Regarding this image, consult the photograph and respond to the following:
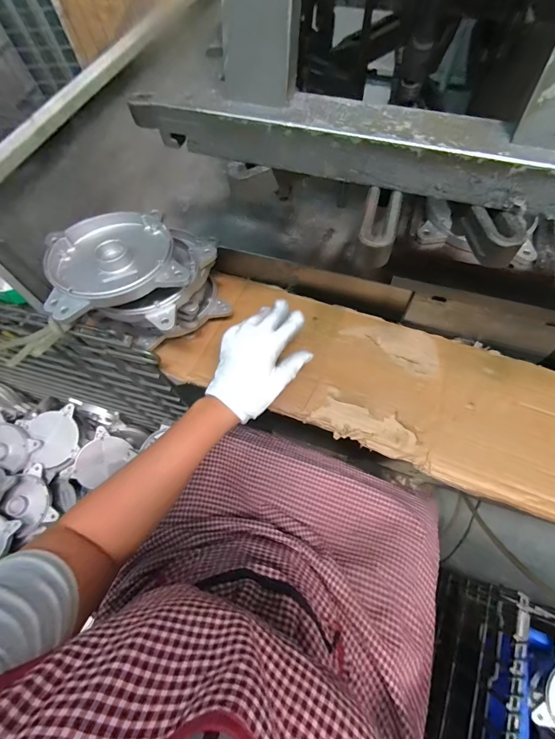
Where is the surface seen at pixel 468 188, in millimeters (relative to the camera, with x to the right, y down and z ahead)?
(155, -146, 274)

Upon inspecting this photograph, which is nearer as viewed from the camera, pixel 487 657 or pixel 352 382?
pixel 352 382

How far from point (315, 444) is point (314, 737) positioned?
95.5 centimetres

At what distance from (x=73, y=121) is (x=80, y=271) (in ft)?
0.75

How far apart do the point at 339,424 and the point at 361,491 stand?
217 millimetres

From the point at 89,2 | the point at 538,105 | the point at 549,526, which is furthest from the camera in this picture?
the point at 89,2

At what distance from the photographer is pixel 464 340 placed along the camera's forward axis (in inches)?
20.55

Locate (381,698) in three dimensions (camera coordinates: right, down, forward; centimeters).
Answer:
(12.4, 38.9, 40.4)

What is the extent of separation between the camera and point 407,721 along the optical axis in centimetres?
38.7

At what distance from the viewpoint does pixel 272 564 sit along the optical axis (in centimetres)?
45.5

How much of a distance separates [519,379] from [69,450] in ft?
3.19

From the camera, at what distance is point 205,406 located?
1.336ft

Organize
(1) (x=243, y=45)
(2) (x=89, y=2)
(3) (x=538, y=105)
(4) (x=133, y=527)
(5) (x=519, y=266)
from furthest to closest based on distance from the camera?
(2) (x=89, y=2)
(5) (x=519, y=266)
(4) (x=133, y=527)
(1) (x=243, y=45)
(3) (x=538, y=105)

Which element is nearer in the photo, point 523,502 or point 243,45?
point 243,45

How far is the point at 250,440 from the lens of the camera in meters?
0.64

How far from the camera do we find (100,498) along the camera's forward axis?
361mm

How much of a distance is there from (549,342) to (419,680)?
48.4cm

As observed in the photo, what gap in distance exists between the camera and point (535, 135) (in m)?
0.25

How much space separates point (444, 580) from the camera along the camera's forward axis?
2.986 feet

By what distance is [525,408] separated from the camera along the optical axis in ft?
1.50

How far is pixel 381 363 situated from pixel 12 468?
2.950 feet

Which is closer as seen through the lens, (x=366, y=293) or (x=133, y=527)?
(x=133, y=527)

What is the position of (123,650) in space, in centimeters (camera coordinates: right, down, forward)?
(-9.3, 17.1, 21.2)
